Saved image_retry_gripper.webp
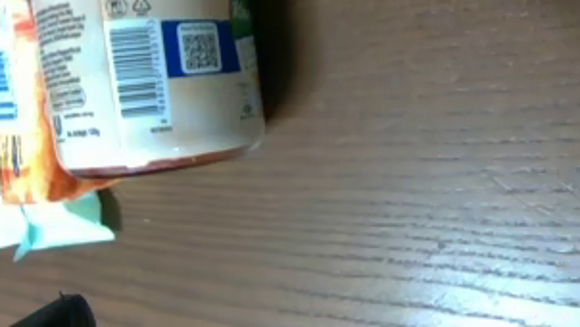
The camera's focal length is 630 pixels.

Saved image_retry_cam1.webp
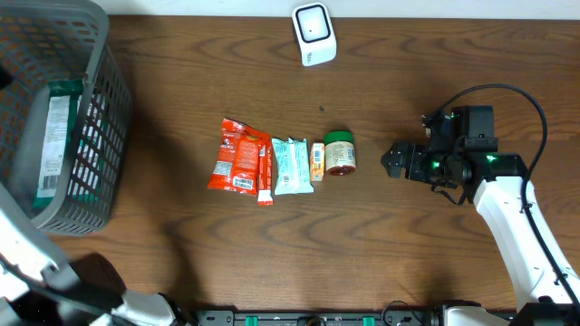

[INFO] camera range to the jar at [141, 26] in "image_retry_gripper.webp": 0.187 m
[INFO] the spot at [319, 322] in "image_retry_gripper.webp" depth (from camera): 0.245 m
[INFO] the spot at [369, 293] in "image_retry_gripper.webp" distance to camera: 0.231 m
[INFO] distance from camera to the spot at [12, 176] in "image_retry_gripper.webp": 0.235 m
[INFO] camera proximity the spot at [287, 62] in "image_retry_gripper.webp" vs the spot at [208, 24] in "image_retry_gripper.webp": the spot at [208, 24] in "image_retry_gripper.webp"
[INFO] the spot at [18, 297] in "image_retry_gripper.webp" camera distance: 0.332 m
